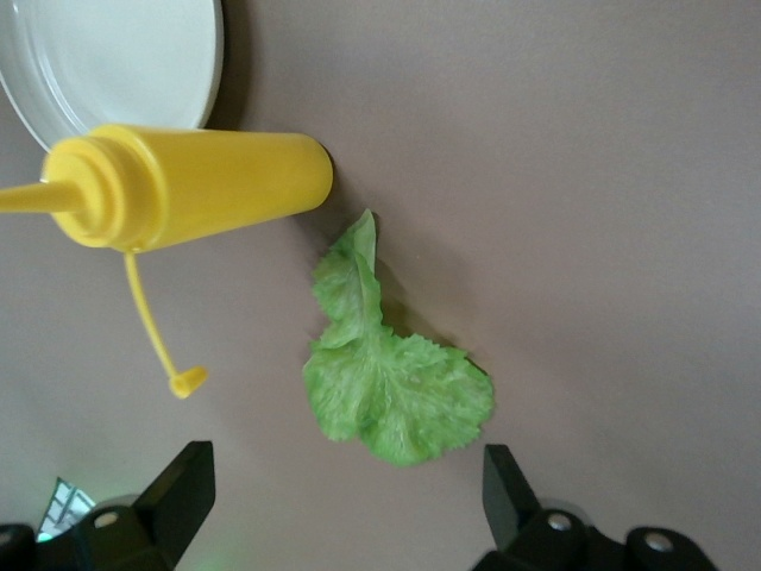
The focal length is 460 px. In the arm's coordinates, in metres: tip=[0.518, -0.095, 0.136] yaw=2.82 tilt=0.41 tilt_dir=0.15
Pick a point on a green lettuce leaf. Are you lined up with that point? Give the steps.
Green lettuce leaf: at (410, 395)
Spot straight below the gripper: (442, 324)
Error right in the picture ≈ -0.015 m
Error up in the picture ≈ -0.044 m
Picture right, in the arm's axes = (cos(yaw), sin(yaw)) = (cos(2.82), sin(2.82)) = (-0.949, 0.316)
Picture up, in the arm's axes = (-sin(yaw), cos(yaw)) = (-0.316, -0.949)
Move = error right * picture right + error up * picture up = -0.015 * (-0.949, 0.316) + (-0.044) * (-0.316, -0.949) = (0.028, 0.037) m
New position = tip + move = (0.518, -0.095) + (0.028, 0.037) = (0.546, -0.058) m
Length of the move = sqrt(0.028^2 + 0.037^2) = 0.046 m
Lined up (within 0.02 m)? 0.046 >= 0.02, so no
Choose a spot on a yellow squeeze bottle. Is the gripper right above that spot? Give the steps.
Yellow squeeze bottle: at (127, 189)
Spot straight below the gripper: (442, 324)
Error right in the picture ≈ -0.075 m
Error up in the picture ≈ 0.092 m
Picture right, in the arm's axes = (cos(yaw), sin(yaw)) = (cos(2.82), sin(2.82)) = (-0.949, 0.316)
Picture up, in the arm's axes = (-sin(yaw), cos(yaw)) = (-0.316, -0.949)
Move = error right * picture right + error up * picture up = -0.075 * (-0.949, 0.316) + 0.092 * (-0.316, -0.949) = (0.042, -0.111) m
New position = tip + move = (0.518, -0.095) + (0.042, -0.111) = (0.560, -0.206) m
Length of the move = sqrt(0.042^2 + (-0.111)^2) = 0.119 m
Lined up (within 0.02 m)? 0.119 >= 0.02, so no
